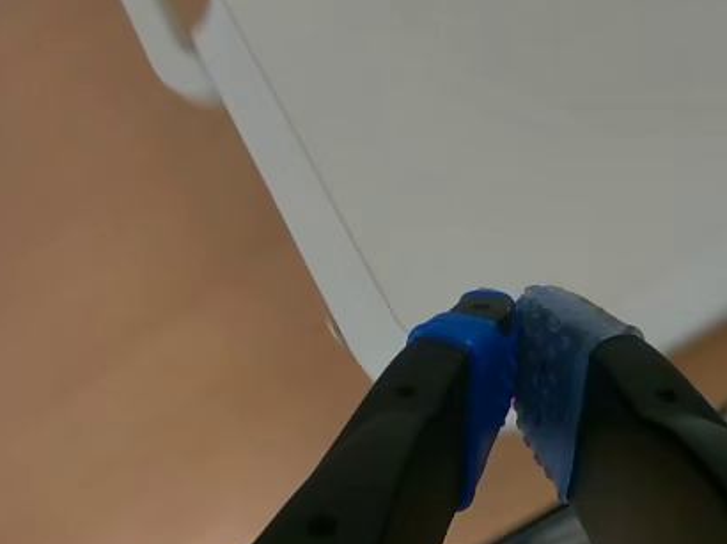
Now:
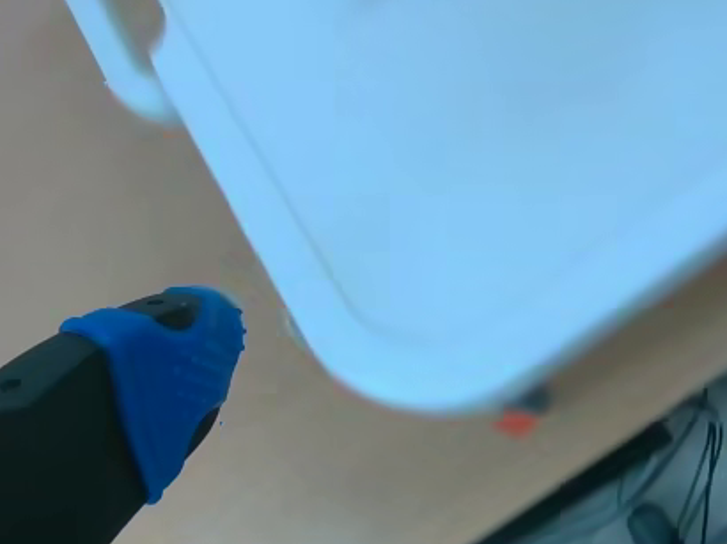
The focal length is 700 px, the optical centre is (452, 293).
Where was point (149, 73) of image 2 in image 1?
[192, 52]
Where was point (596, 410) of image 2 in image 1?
hidden
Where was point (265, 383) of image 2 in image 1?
[304, 358]
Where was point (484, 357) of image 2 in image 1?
hidden
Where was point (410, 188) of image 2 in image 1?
[464, 195]
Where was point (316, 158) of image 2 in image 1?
[366, 157]
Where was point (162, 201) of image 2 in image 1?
[203, 167]
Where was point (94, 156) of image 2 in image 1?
[136, 119]
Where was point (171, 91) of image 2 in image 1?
[215, 76]
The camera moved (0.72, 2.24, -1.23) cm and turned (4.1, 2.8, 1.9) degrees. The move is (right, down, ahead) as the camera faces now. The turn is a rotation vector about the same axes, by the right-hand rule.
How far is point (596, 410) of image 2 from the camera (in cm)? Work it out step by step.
Match in image 1: hidden, so can't triangulate
Depth ≈ 45.1 cm
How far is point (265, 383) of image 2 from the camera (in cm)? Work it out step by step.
Match in image 1: (304, 358)
Lens distortion: small
Without the rotation = (304, 358) rotated by (-4.1, -2.8, -1.9) degrees = (269, 416)
Disparity in y = 416 - 383 = 33 px
Pixels from centre = 416 - 293 = 123 px
Depth = (focal length · move down - pixels from centre · move ahead) / disparity = (700 · 2.24 - 123 · (-1.23)) / 33 = (1568 - (-151.29)) / 33 = 1719.29 / 33 = 52.1 cm
